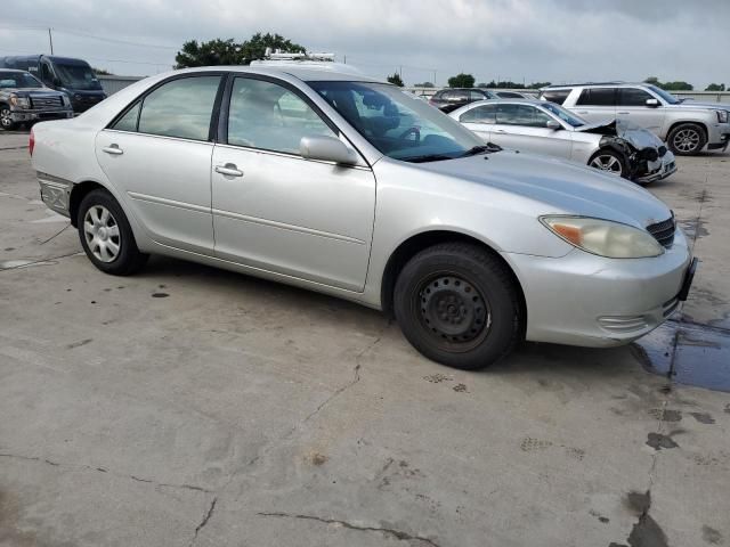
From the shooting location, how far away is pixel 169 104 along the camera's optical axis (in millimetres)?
4547

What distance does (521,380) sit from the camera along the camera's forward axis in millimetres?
3510

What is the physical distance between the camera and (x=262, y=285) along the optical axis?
4934 millimetres

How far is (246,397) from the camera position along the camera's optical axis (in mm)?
3238

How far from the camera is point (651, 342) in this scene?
13.5ft

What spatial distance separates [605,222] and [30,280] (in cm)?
407

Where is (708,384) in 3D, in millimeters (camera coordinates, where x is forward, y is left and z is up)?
(3521, -1857, -600)

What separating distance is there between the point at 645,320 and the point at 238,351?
220 centimetres

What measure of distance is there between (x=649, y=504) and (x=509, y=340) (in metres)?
1.07

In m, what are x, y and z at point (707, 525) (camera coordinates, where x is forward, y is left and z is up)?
(2.39, -1.26, -0.93)

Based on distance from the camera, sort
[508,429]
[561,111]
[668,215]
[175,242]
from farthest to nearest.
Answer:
[561,111] > [175,242] > [668,215] > [508,429]

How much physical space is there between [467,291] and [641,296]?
848 mm

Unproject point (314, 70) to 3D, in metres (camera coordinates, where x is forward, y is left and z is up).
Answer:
(4.53, 0.35, 1.41)

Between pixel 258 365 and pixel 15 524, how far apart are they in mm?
1482

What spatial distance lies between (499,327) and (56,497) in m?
2.12

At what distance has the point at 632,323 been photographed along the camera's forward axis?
128 inches

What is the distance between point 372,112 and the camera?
13.5ft

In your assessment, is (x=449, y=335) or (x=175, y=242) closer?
(x=449, y=335)

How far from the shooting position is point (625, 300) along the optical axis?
10.4 ft

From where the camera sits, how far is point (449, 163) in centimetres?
379

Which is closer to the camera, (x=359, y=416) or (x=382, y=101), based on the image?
(x=359, y=416)

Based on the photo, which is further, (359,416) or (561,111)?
(561,111)

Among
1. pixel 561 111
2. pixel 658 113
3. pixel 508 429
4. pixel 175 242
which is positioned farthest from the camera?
pixel 658 113
